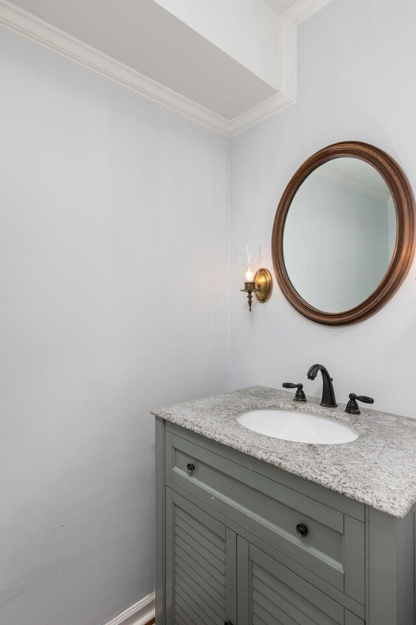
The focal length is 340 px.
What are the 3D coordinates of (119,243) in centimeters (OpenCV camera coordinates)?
(-39, -31, 150)

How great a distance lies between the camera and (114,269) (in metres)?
1.48

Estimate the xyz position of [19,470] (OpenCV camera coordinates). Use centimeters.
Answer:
(-68, 57, 122)

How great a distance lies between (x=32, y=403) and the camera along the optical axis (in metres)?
1.26

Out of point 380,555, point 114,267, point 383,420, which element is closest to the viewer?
point 380,555

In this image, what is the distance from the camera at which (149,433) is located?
1584mm

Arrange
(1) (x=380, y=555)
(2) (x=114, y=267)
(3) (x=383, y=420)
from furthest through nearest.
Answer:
(2) (x=114, y=267), (3) (x=383, y=420), (1) (x=380, y=555)

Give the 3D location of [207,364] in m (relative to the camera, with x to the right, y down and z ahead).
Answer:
(0.00, 0.29, 1.86)

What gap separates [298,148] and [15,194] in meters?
1.24

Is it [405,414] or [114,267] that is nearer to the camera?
[405,414]

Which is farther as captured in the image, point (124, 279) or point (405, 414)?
point (124, 279)

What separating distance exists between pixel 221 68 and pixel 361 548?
5.84 feet

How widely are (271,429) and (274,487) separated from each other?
0.44 metres

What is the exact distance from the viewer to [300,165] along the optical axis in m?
1.59

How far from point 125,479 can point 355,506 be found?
106 centimetres

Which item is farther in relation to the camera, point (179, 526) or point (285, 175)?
point (285, 175)

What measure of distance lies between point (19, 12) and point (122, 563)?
2213 millimetres

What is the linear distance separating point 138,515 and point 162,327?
86 centimetres

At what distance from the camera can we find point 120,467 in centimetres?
148

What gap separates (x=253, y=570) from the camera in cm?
99

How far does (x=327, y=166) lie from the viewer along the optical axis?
4.82ft

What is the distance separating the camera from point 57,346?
1.32 metres

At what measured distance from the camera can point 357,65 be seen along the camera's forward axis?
1365 millimetres
